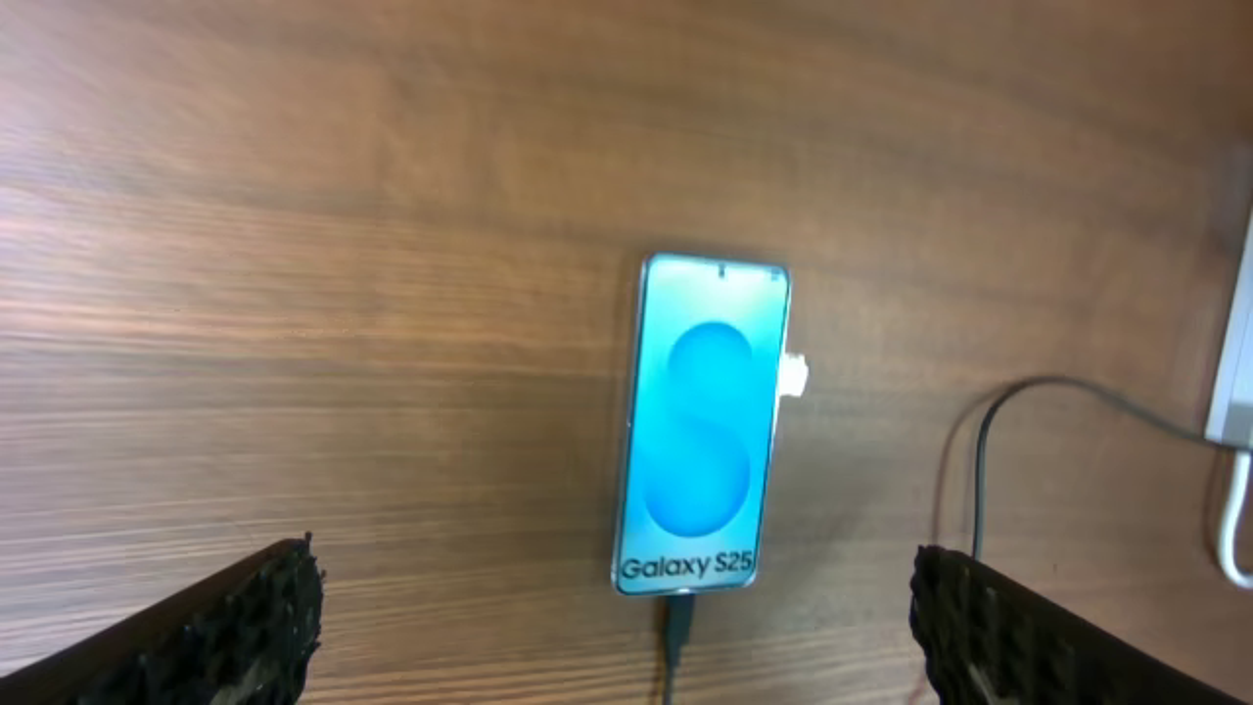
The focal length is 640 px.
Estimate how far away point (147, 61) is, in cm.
19.5
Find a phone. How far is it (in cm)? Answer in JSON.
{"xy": [711, 322], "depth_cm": 26.8}
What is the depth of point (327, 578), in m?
0.23
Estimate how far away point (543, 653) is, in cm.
26.8
